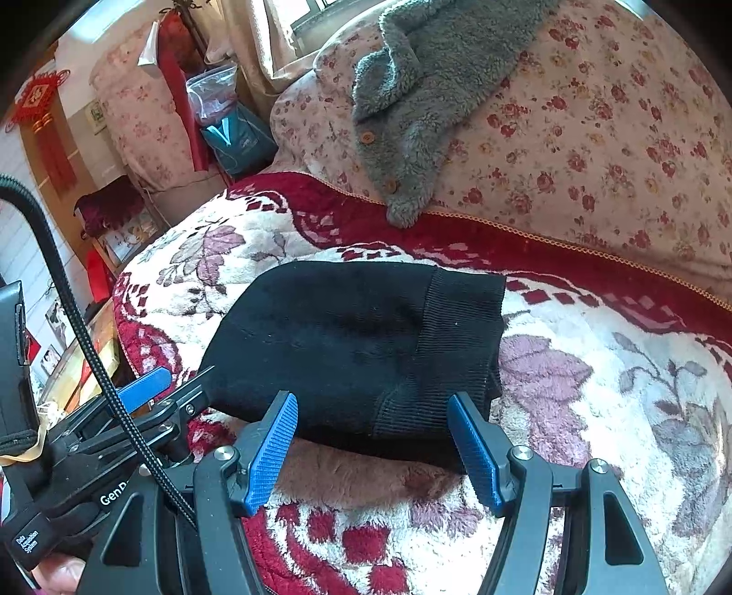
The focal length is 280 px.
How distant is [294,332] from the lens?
8.87 inches

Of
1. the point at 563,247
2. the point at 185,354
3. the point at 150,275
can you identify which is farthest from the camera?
the point at 150,275

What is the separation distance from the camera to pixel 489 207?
369 millimetres

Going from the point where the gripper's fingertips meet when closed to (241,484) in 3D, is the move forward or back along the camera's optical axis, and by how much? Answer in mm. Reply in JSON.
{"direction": "back", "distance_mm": 64}

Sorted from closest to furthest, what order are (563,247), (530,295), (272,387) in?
(272,387)
(530,295)
(563,247)

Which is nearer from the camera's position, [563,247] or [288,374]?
[288,374]

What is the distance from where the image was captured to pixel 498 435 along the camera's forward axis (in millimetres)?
83

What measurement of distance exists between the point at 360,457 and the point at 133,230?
1463 mm

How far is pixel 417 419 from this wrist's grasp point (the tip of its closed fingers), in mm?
24

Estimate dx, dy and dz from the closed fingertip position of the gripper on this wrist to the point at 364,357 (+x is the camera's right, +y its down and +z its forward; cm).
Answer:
(-0.4, -1.5, 6.0)

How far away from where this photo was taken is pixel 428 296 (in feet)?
0.600

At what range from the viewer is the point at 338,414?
0.144 meters

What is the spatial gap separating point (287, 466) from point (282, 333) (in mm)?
108

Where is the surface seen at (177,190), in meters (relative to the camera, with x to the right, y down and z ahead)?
(-0.961, -0.677, 1.058)

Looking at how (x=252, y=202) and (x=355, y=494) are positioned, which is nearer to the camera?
(x=355, y=494)

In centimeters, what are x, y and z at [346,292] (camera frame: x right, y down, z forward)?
(-1.7, -2.6, 22.2)

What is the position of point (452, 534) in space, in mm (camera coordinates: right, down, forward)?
(50, 124, 127)

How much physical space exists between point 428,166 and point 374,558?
0.471 m

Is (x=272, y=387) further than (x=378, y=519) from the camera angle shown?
Yes

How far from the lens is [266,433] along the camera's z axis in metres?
0.087

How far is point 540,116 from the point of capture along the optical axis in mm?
270

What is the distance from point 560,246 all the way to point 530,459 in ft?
1.187

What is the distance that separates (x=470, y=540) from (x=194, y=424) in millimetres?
281

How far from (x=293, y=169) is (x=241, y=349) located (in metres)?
0.610

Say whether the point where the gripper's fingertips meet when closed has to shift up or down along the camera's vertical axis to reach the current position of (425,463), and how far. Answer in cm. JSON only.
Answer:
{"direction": "down", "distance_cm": 5.4}

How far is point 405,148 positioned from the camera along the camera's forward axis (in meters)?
0.377

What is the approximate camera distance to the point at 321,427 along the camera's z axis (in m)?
0.148
